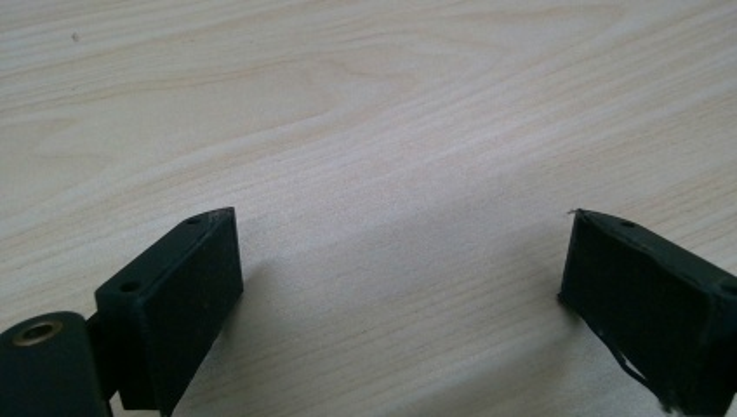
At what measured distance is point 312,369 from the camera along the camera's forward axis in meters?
0.094

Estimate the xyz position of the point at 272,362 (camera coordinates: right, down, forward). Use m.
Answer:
(-0.024, 0.039, 0.095)

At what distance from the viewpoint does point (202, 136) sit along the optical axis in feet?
0.418

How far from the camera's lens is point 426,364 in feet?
0.309

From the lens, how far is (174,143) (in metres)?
0.126

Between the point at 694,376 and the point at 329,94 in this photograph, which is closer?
the point at 694,376

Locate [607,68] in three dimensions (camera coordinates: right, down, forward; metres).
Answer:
(0.089, -0.053, 0.140)

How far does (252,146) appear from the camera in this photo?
0.410 feet

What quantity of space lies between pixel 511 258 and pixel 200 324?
0.266 ft

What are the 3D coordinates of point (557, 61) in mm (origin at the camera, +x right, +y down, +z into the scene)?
(71, -56, 142)

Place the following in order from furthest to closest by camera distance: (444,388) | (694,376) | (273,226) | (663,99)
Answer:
(663,99), (273,226), (444,388), (694,376)

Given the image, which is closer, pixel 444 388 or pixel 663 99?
pixel 444 388

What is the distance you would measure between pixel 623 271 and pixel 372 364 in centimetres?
5.9

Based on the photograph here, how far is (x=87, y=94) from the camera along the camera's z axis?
0.448 feet

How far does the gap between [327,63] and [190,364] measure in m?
0.112

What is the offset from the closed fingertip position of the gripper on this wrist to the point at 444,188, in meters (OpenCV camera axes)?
(0.014, -0.014, 0.004)

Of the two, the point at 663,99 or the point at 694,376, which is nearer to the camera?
the point at 694,376

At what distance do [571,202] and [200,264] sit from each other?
0.340ft

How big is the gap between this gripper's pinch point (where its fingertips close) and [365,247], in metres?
0.012

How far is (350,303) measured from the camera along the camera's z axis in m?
0.101

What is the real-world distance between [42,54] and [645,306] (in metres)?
0.210

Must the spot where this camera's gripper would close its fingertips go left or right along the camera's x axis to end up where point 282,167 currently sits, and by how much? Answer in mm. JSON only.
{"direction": "left", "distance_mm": 37}

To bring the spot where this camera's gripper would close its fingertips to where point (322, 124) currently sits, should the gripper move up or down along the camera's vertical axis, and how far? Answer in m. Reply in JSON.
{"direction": "up", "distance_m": 0.036}

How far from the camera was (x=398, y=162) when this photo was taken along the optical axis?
0.122 m

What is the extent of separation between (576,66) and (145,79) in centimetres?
16.2

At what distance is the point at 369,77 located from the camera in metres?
0.139

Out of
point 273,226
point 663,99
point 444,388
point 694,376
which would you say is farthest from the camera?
point 663,99
